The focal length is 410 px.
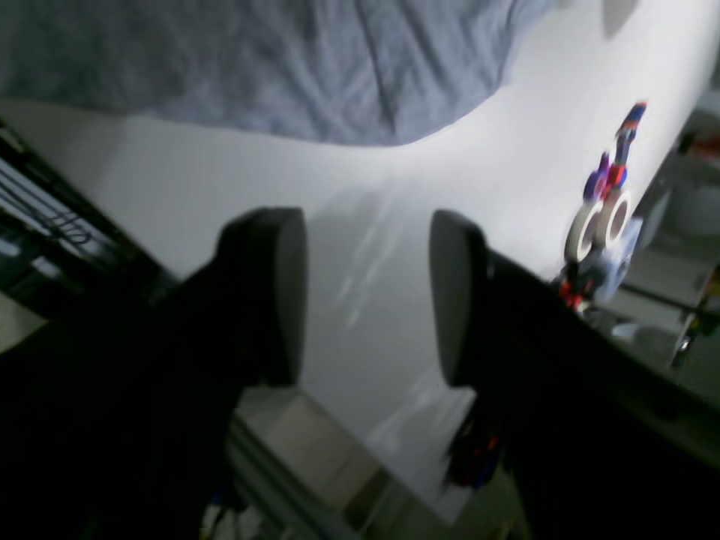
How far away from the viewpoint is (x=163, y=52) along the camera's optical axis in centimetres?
18.5

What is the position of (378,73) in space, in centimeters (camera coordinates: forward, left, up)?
(27.2, -1.2, 13.0)

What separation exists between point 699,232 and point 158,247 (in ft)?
14.835

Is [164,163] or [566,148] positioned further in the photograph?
[566,148]

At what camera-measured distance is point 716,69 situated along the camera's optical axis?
1368 millimetres

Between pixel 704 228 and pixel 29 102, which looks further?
pixel 704 228

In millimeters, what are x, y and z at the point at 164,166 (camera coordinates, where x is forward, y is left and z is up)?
(204, 96, 51)

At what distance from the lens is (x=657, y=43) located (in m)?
0.713

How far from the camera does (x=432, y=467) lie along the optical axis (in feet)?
2.104

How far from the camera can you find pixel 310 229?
286 millimetres

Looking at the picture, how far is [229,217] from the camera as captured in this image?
23.8 centimetres

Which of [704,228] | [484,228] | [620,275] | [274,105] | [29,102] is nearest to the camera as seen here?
[29,102]

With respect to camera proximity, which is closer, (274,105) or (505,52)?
(274,105)

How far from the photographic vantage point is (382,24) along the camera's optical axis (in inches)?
10.19

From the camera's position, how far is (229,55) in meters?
0.203

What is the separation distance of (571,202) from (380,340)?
0.479m

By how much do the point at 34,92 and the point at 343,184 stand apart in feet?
0.574

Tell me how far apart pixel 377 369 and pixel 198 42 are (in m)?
0.320

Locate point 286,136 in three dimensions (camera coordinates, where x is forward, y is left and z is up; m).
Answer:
(0.245, 0.043, 0.079)

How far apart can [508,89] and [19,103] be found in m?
0.389

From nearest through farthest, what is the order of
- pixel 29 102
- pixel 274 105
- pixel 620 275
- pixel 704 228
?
pixel 29 102 < pixel 274 105 < pixel 620 275 < pixel 704 228

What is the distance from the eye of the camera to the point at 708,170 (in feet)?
10.875
